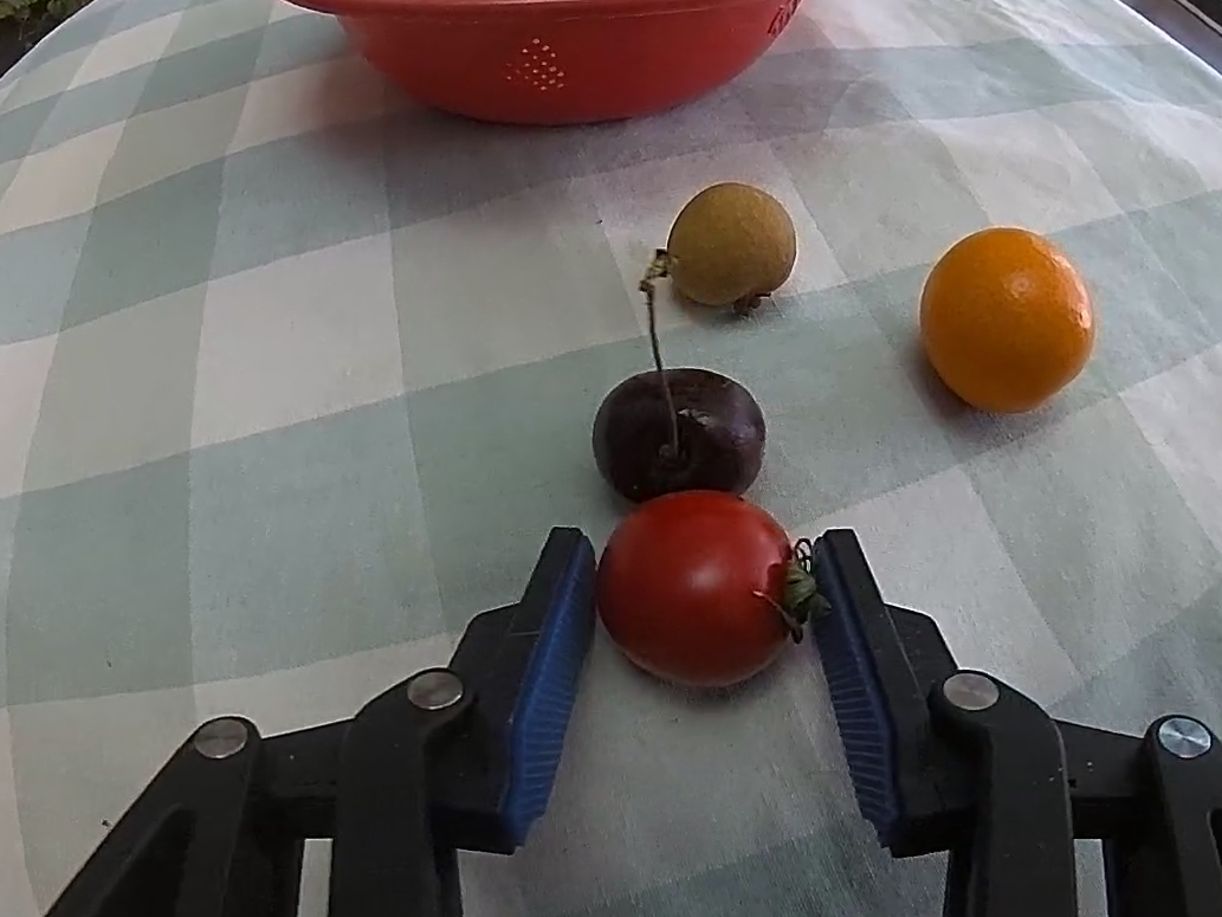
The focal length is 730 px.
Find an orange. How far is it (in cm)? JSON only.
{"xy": [1007, 318], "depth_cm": 13.6}
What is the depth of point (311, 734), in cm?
7.0
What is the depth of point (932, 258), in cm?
18.4
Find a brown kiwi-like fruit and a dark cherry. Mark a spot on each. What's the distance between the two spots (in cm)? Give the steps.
Brown kiwi-like fruit: pixel (731, 241), depth ≈ 15.2 cm
Dark cherry: pixel (678, 436), depth ≈ 12.2 cm
Difference across the image ≈ 3.9 cm
Depth difference = 15.2 - 12.2 = 3.0 cm
Straight-line distance = sqrt(difference across the image^2 + depth difference^2) = sqrt(3.9^2 + 3.0^2) = 4.9 cm
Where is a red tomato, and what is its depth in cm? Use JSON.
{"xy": [697, 589], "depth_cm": 10.2}
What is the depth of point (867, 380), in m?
0.159
